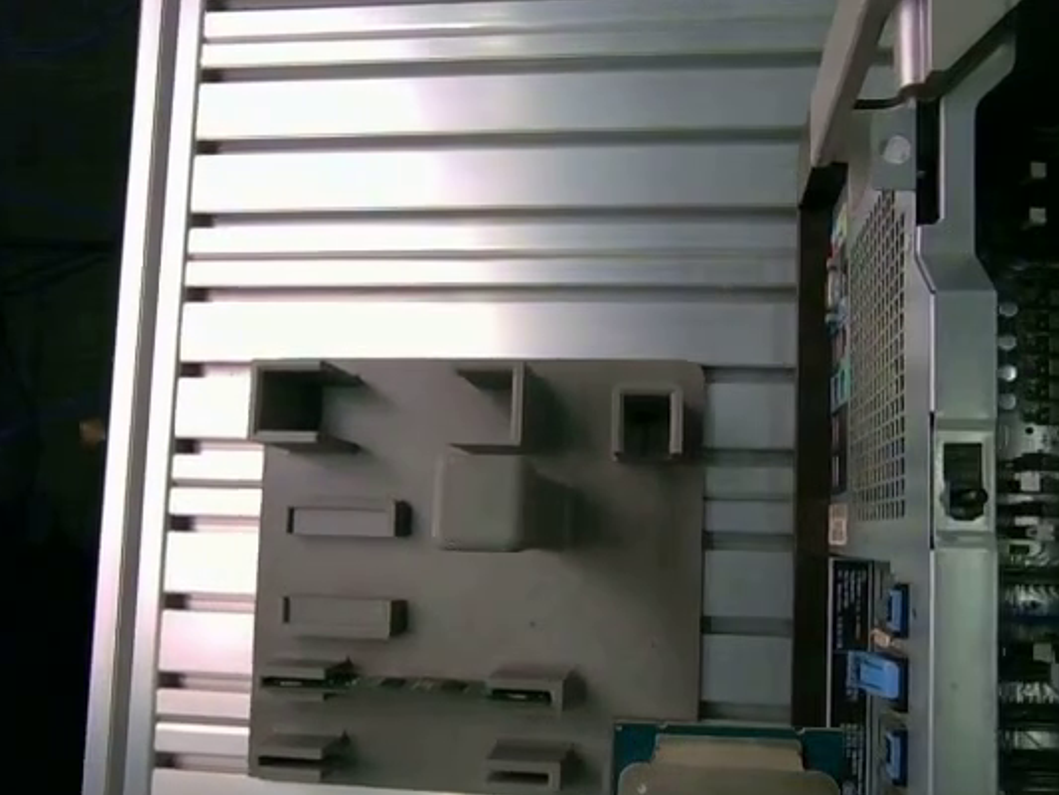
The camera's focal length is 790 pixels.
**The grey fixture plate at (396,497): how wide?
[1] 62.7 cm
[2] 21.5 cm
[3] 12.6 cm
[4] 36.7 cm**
2

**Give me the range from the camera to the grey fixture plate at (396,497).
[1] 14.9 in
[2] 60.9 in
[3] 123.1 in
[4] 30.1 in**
1

